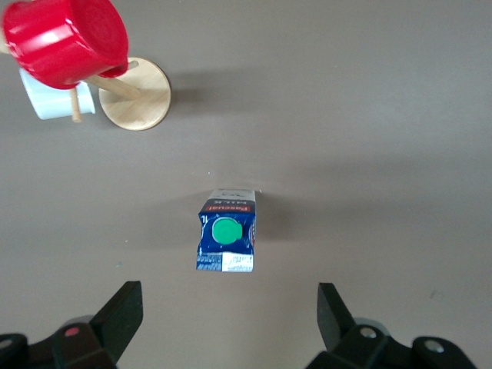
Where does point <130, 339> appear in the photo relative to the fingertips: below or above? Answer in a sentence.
Point <130, 339> appears below the fingertips in the photo.
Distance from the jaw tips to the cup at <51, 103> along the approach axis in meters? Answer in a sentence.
The approach-axis offset between the TCP and the cup at <51, 103> is 0.217 m.
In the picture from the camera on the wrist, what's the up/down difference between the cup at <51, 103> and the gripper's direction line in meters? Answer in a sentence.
To line the gripper up with the cup at <51, 103> in its own frame, it must move 0.149 m up.
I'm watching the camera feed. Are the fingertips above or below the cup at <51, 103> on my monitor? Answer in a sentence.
The fingertips appear below the cup at <51, 103> in the photo.
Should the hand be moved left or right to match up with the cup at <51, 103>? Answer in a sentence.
In this image, the cup at <51, 103> sits on the gripper's left.
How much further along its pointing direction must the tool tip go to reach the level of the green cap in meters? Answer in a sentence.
Moving straight along its axis, the tool tip reaches the level of the green cap after 0.202 m.
